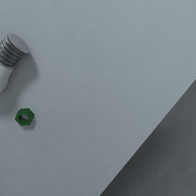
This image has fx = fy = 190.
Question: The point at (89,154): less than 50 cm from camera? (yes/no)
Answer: yes

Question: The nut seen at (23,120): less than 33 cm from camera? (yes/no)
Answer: yes

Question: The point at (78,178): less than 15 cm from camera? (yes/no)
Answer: no

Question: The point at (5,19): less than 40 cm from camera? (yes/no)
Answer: yes

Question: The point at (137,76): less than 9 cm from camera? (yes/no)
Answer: no

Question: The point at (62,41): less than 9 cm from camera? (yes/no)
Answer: no

